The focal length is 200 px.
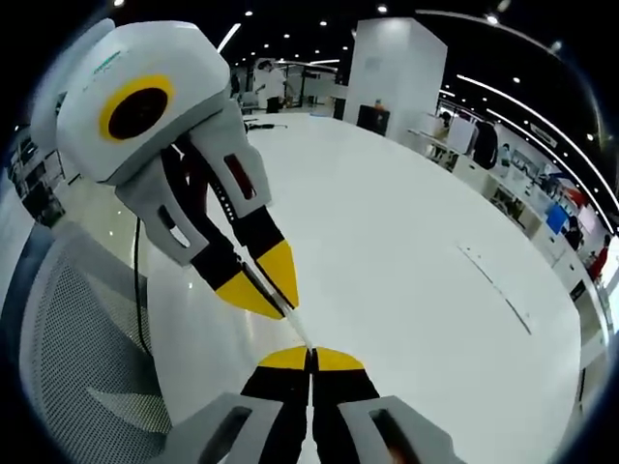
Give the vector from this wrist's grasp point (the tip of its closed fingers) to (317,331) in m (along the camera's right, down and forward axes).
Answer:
(-0.003, 0.043, 0.097)

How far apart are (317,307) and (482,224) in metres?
0.60

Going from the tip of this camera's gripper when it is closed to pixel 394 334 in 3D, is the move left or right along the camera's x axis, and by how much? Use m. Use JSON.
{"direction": "right", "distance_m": 0.094}

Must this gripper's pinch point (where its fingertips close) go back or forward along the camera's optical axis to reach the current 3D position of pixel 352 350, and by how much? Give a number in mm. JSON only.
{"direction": "forward", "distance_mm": 82}

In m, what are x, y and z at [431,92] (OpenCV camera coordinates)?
(1.650, -2.113, 1.779)

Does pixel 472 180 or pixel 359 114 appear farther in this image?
pixel 359 114

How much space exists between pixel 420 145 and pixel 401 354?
9.714 feet

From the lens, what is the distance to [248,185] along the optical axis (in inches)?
3.98

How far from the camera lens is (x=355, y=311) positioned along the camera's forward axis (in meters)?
0.25

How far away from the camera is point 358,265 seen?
12.03 inches

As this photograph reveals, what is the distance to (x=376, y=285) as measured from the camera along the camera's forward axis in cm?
28.1

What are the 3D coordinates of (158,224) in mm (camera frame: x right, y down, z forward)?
(-84, -13, 89)

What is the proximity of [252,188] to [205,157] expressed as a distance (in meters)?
0.03

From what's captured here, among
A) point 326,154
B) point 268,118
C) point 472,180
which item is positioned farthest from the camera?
point 472,180

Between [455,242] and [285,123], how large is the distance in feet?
3.82

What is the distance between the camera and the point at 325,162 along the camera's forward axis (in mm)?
607

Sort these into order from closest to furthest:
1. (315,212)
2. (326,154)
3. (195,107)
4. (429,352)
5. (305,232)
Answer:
(195,107), (429,352), (305,232), (315,212), (326,154)

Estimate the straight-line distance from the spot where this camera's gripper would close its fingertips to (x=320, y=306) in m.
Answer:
0.12

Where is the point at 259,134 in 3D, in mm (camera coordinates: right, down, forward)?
(-239, -532, 835)

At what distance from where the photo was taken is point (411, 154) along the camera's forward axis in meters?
0.92

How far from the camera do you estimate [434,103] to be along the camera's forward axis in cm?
190.5

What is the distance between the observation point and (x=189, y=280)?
25.0cm

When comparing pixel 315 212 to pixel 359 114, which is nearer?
pixel 315 212

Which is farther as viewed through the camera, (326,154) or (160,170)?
(326,154)

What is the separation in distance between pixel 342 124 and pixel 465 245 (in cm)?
129.2

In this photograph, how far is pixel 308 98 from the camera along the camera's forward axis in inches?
178.08

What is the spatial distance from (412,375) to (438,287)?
0.16m
